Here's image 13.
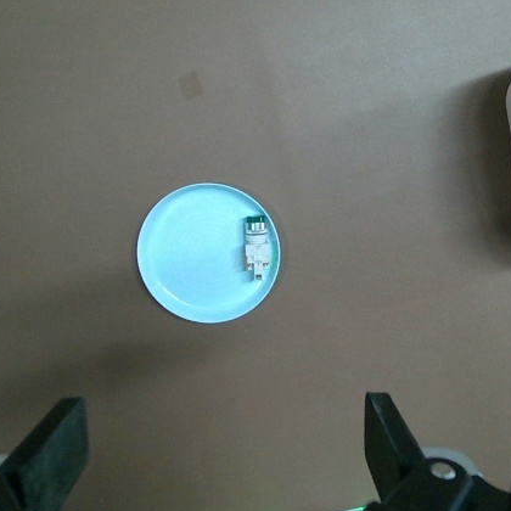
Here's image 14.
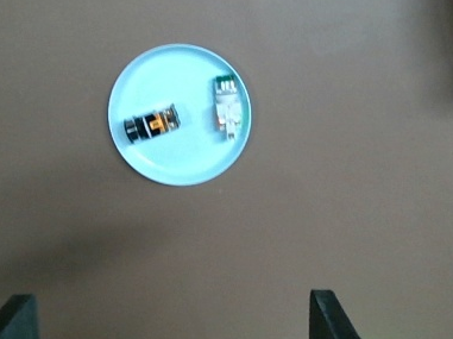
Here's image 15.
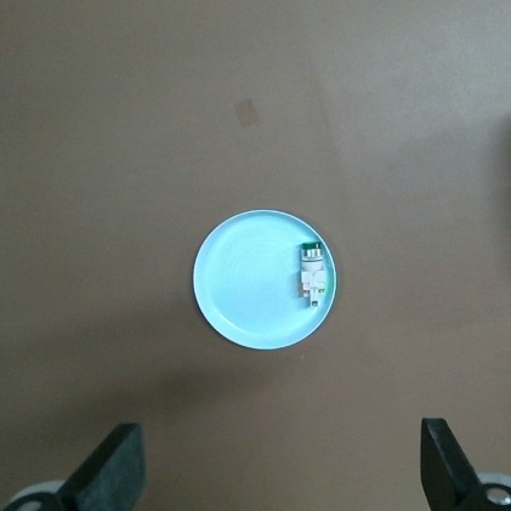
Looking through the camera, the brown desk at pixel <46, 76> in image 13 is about 0.588 m away.
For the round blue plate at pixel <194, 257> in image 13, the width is 0.187 m.
